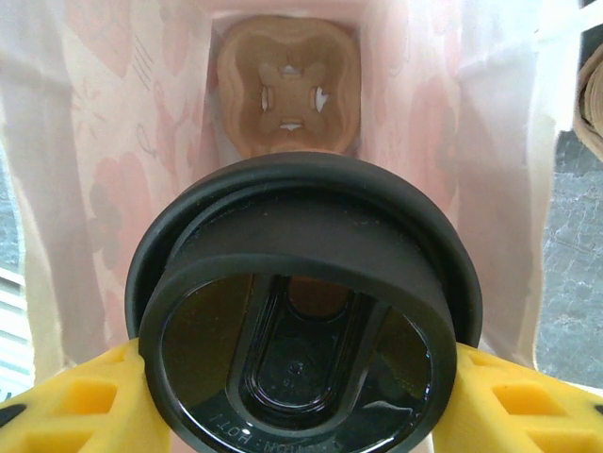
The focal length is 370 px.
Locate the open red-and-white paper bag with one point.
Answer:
[75,142]

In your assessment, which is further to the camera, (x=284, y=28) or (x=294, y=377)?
(x=284, y=28)

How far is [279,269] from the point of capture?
65 mm

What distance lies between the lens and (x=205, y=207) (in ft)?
0.265

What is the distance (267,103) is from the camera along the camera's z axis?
1.019ft

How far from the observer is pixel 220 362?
80mm

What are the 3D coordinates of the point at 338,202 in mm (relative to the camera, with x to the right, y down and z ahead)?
(7, -4, 78)

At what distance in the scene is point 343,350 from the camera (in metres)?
0.079

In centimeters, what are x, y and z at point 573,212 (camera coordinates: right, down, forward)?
(26.0, -1.0, 35.4)

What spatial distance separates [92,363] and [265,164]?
55 mm

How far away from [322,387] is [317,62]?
0.844 ft

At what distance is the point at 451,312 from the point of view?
8.9cm

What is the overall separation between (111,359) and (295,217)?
0.165ft

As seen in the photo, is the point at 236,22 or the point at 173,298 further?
the point at 236,22

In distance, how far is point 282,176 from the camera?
76mm

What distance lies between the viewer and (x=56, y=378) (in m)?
0.071

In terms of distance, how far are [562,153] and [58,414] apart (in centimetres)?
40.9

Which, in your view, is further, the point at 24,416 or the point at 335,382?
the point at 335,382
